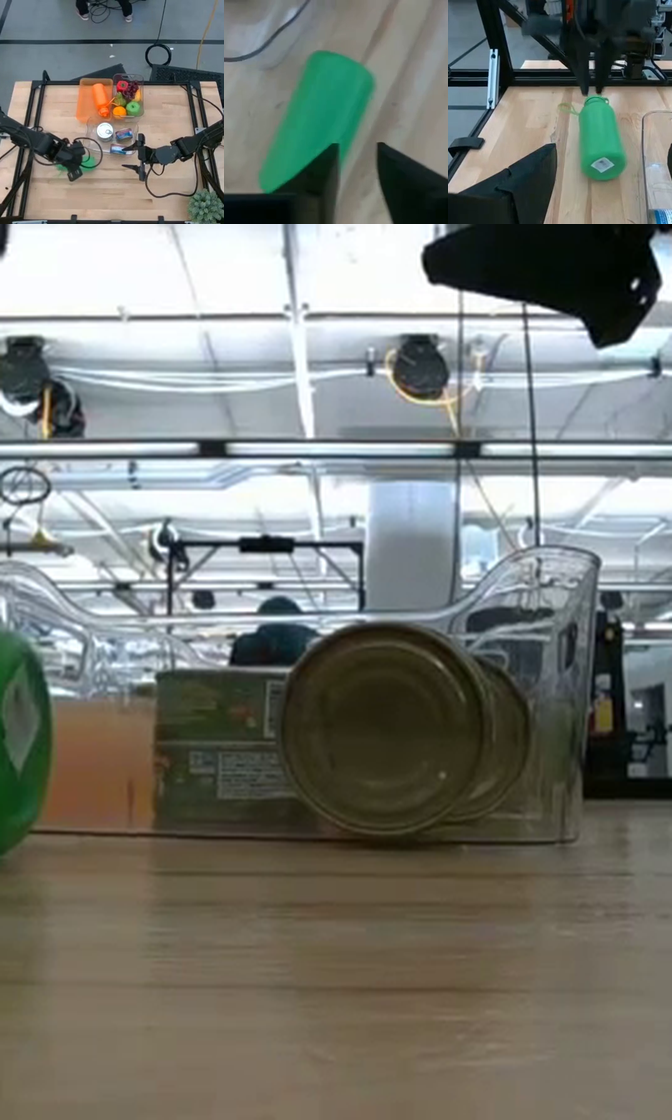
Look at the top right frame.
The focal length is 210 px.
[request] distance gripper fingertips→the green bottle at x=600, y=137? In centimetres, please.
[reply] Approximately 20.9 cm.
